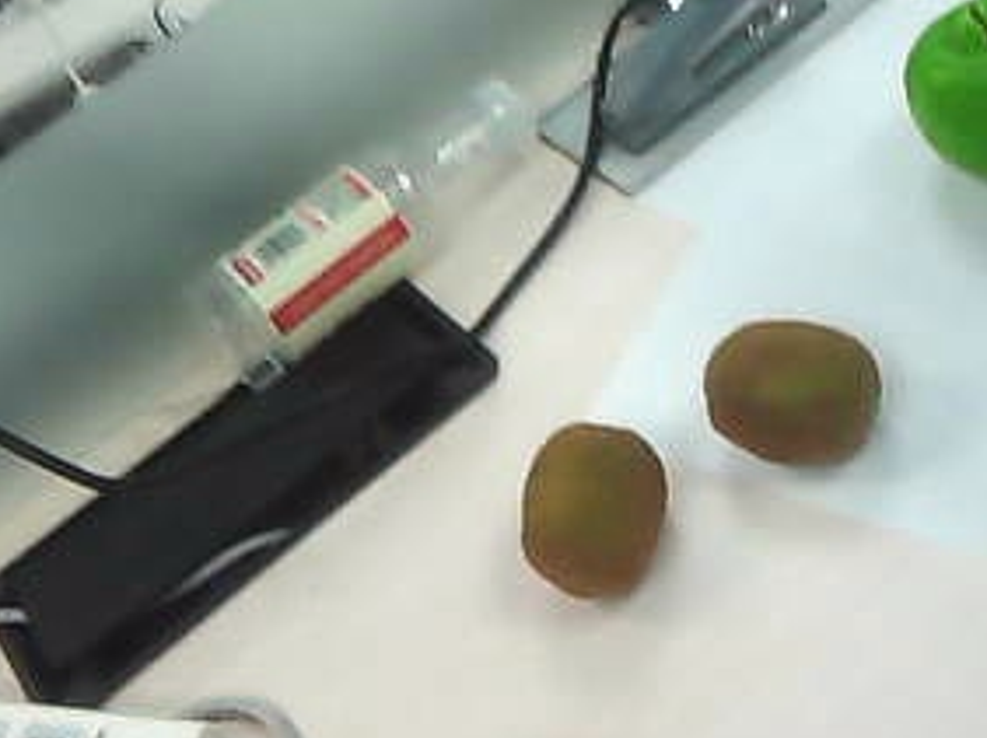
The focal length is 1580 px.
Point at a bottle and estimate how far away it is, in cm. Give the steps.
Position in the image: (358, 225)
Edge pixels: (229, 332), (520, 103)
Size in the image = √((520 - 229)² + (332 - 103)²) = 370 px
Actual size ≈ 19.3 cm
Depth = focal length · actual size / size in the image = 1580 · 19.3 / 370 = 82.4 cm
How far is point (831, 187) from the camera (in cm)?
76.1
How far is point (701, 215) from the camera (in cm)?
78.2
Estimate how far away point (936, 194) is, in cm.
73.5
